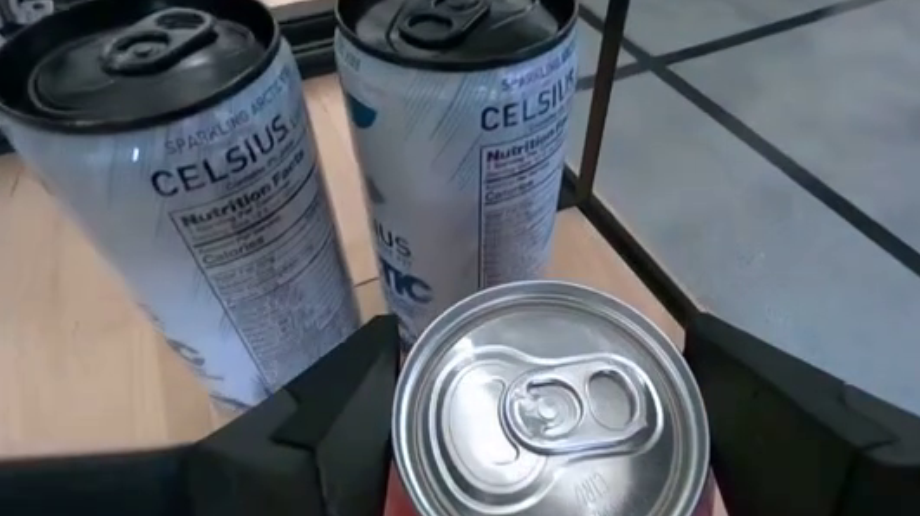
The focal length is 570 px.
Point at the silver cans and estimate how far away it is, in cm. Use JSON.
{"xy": [207, 201], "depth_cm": 11.3}
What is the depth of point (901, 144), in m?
1.796
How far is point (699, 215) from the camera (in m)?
1.581
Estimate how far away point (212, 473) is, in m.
0.046
